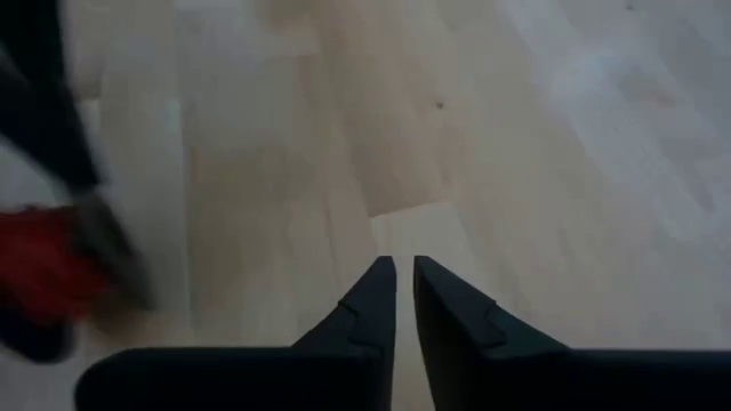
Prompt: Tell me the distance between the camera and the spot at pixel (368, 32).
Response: Roughly 24.1 centimetres

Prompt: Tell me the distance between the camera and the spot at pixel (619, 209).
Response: Roughly 19.1 centimetres

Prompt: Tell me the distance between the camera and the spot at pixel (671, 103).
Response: Roughly 22.6 centimetres

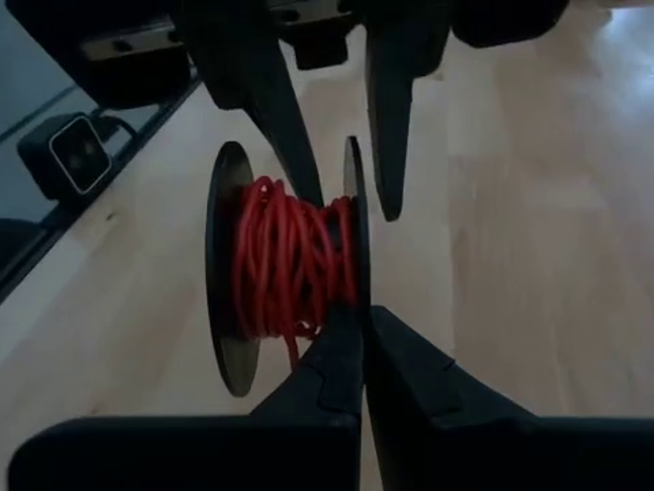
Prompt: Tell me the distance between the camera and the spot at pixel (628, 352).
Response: Roughly 18.2 centimetres

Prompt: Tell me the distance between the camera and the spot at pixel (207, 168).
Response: Roughly 33.0 centimetres

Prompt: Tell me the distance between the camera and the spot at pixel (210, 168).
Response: Roughly 32.9 centimetres

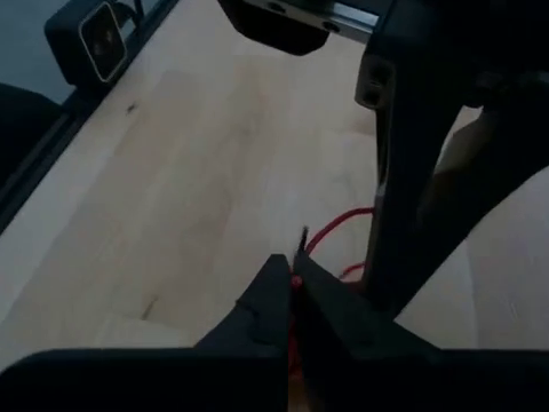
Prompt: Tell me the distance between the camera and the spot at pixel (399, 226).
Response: Roughly 12.1 centimetres

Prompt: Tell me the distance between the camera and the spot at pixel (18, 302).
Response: Roughly 17.1 centimetres

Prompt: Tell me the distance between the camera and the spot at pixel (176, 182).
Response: Roughly 22.0 centimetres

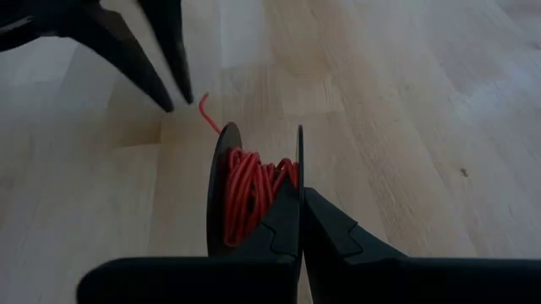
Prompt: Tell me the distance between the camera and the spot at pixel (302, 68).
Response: Roughly 19.0 centimetres

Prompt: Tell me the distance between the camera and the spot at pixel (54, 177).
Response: Roughly 15.5 centimetres

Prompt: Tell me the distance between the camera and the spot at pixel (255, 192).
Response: Roughly 10.1 centimetres

